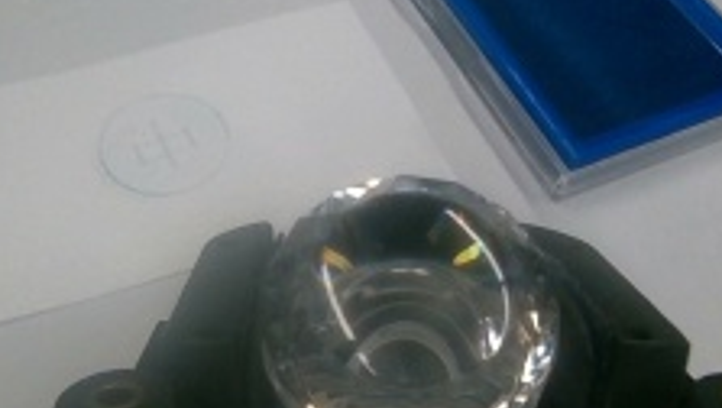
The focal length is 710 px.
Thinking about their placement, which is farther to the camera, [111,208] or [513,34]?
[513,34]

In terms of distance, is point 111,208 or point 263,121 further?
point 263,121

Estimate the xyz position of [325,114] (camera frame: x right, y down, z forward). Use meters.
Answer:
(-0.011, -0.028, 0.226)

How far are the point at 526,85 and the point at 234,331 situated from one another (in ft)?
0.544

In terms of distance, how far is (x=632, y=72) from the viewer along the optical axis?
0.230m

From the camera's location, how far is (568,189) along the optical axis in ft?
0.700

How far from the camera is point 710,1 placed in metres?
0.248

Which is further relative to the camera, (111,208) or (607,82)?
(607,82)

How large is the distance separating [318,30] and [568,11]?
0.084 metres

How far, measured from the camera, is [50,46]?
0.232 meters

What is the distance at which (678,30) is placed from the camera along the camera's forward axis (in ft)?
0.794

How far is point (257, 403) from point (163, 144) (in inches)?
5.81

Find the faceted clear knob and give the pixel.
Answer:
(406, 318)

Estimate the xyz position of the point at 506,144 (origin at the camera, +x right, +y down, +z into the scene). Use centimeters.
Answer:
(4.6, -1.9, 22.7)

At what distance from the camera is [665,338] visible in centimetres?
7.5

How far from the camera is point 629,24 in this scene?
242mm

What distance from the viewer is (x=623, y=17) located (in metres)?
0.243

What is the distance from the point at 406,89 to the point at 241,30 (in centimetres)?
6.0
